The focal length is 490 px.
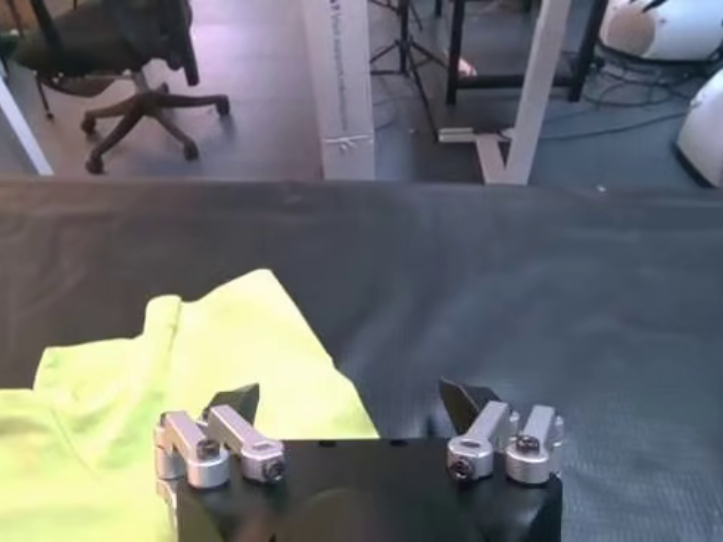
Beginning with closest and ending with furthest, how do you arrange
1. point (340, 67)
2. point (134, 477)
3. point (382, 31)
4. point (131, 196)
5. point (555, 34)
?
point (134, 477)
point (131, 196)
point (340, 67)
point (555, 34)
point (382, 31)

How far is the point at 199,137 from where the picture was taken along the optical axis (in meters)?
1.989

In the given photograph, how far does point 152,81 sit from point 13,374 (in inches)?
88.17

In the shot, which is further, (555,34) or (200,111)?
(200,111)

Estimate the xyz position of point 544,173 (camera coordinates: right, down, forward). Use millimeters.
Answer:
(617, -331, 1695)

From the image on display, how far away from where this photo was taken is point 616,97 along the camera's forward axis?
200.1cm

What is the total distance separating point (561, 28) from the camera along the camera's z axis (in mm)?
1091

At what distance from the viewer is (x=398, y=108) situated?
2014mm

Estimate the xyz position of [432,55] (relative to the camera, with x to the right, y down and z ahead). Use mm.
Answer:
(321, -989, 2265)

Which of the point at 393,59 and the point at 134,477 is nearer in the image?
the point at 134,477

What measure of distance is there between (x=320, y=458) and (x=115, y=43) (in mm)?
1736

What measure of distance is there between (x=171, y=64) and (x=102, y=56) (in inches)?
9.20

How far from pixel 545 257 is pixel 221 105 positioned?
2000 mm

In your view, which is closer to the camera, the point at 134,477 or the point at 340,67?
the point at 134,477

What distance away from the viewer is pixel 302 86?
2284 millimetres

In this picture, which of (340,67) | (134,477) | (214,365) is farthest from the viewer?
(340,67)

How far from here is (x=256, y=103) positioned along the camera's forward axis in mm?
2173

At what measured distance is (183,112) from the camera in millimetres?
2142

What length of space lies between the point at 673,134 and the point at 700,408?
1.926 metres

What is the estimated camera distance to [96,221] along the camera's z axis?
0.350m

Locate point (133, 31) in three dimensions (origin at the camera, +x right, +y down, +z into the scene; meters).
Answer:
(-0.730, -0.765, 1.506)

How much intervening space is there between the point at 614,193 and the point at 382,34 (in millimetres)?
2621

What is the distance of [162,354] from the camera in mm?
258
